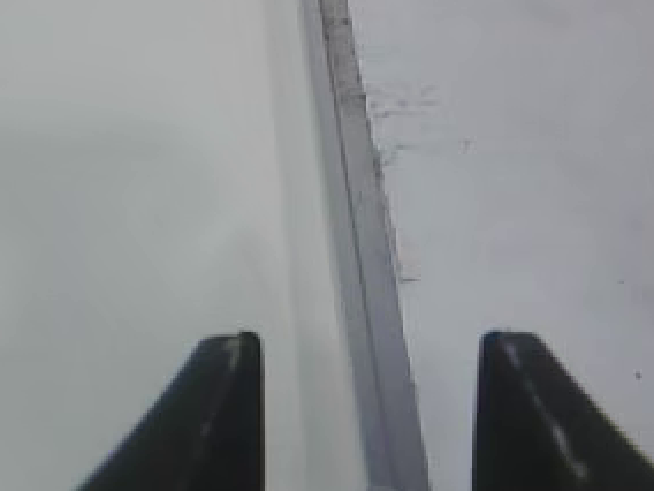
Query: What's the distance from my viewpoint to the surface at (482, 118)? Answer in a sentence.
Result: From where the picture was taken, the surface at (482, 118) is about 40.1 cm away.
Query: Looking at this photo, what's the depth of the surface at (431, 24)? Answer in a sentence.
Result: The scene depth at the surface at (431, 24) is 42.7 cm.
Query: Depth of the surface at (123, 462) from the viewer? Answer in a sentence.
Result: Measured from the camera, the surface at (123, 462) is 9.3 cm away.
Query: What distance is the surface at (189, 95) from the camera at? Answer in a sentence.
Result: The z-distance from the camera to the surface at (189, 95) is 41.6 cm.
Query: Kindly provide the distance between the surface at (431, 24) and the surface at (482, 118). Answer in a sentence.
Result: A straight line from the surface at (431, 24) to the surface at (482, 118) would be 5.0 cm long.
Query: camera to the surface at (415, 162) distance pls
Answer in a sentence.
Result: The range from the camera to the surface at (415, 162) is 39.2 cm.
Query: What's the straight distance from the surface at (109, 284) over to the surface at (123, 462)? Answer in a sentence.
Result: The segment joining the surface at (109, 284) and the surface at (123, 462) has a length of 28.5 cm.
